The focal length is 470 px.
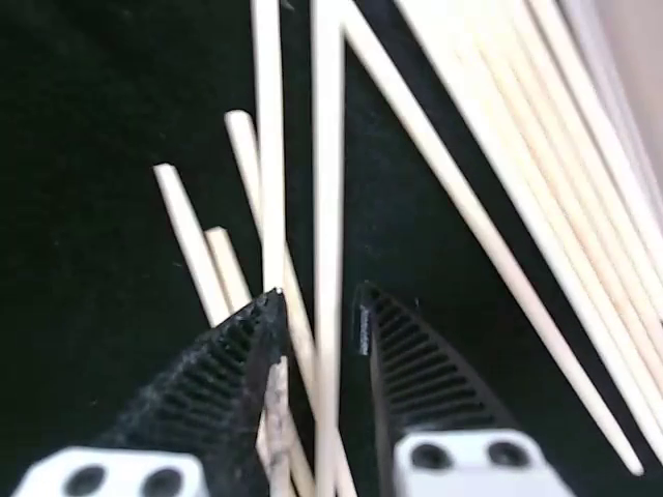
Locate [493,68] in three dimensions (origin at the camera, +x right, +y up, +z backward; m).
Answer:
(0.048, 0.049, -0.135)

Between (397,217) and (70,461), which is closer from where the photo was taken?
(70,461)

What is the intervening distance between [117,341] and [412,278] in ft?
0.289

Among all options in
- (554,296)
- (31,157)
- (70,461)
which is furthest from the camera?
(554,296)

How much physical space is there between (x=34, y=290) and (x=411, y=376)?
103 millimetres

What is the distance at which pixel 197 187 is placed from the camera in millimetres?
130

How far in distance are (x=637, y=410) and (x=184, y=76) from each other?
182mm

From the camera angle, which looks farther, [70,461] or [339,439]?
[339,439]

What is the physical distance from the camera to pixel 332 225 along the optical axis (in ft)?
0.448

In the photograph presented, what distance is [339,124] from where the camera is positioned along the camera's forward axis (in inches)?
5.19

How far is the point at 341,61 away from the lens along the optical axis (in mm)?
128

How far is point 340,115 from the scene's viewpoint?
0.131 meters

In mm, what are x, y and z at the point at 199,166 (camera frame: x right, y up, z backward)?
(-34, 21, -129)

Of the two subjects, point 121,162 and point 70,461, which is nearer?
point 70,461

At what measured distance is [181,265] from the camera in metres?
0.133

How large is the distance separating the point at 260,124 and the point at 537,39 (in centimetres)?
8.2

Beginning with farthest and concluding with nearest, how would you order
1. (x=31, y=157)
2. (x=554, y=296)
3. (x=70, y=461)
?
(x=554, y=296), (x=31, y=157), (x=70, y=461)

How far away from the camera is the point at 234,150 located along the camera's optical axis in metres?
0.129

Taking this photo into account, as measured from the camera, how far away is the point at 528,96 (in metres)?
0.138

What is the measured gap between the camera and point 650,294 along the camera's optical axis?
0.154 m

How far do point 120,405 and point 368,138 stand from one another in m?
0.106

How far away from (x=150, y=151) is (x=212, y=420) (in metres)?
0.074

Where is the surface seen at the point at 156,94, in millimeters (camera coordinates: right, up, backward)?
(-44, 39, -124)
